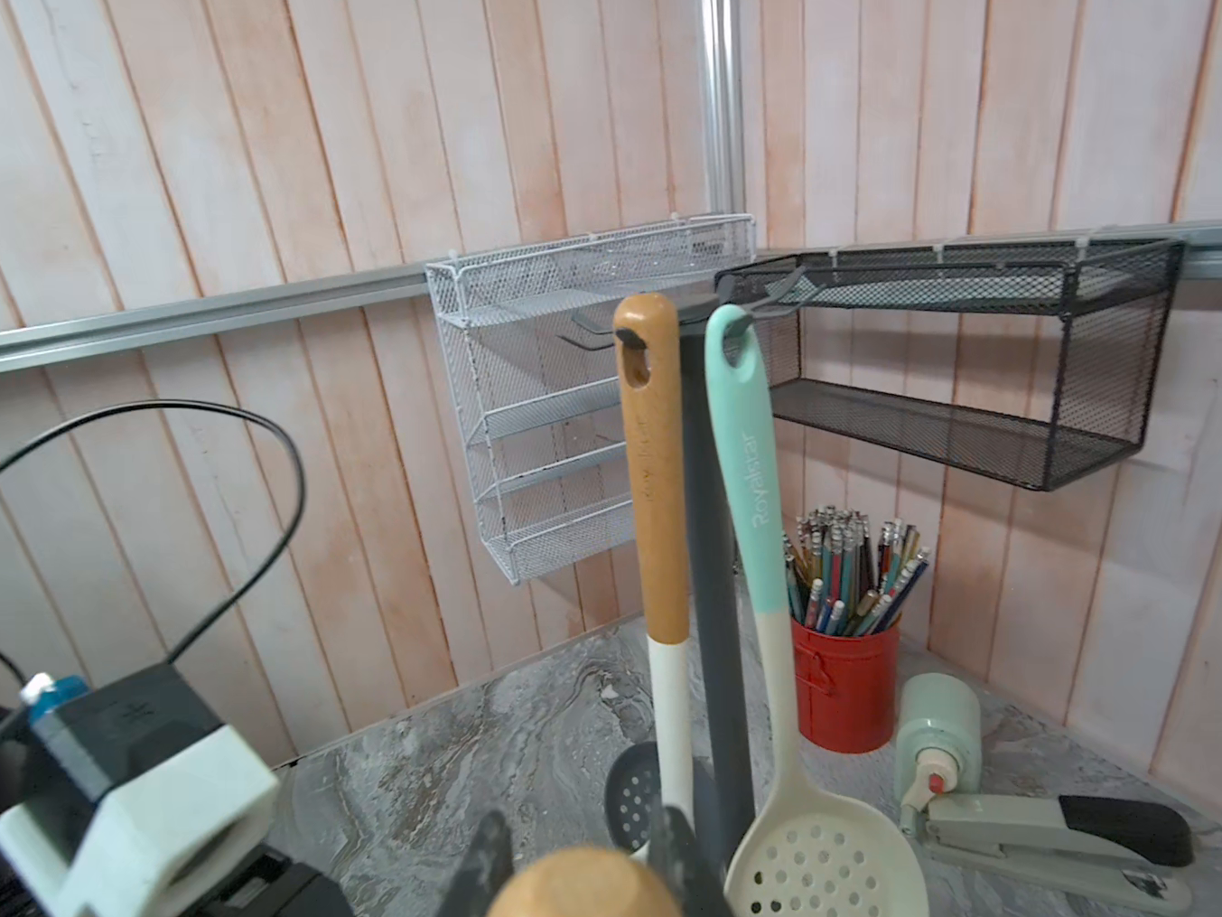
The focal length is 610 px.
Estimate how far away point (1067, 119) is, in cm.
45.5
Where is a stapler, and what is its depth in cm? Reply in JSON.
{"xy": [1101, 849], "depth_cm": 39.9}
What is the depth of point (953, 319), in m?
0.573
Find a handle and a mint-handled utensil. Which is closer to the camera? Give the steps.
Handle: pixel (649, 344), depth ~ 19.7 cm
Mint-handled utensil: pixel (824, 883), depth ~ 30.2 cm
Comparison: 19.7 < 30.2
Closer: handle
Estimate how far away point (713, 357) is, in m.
0.197
